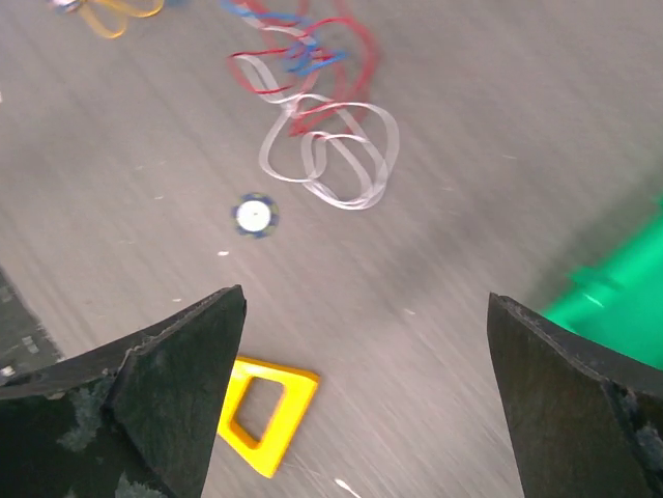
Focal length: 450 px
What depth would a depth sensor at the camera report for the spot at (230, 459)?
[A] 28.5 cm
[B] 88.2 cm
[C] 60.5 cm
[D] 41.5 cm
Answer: D
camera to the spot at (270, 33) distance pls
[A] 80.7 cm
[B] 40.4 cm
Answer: B
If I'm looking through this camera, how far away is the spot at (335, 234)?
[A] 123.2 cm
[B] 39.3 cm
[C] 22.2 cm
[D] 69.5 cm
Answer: B
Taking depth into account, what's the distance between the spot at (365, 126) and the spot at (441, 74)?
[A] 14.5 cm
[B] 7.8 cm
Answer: B
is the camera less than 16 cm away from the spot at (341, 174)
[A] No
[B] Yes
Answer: A
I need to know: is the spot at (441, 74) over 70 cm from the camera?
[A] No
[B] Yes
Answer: A
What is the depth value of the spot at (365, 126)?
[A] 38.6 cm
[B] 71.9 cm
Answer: A
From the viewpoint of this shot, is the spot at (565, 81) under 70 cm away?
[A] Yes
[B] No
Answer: A
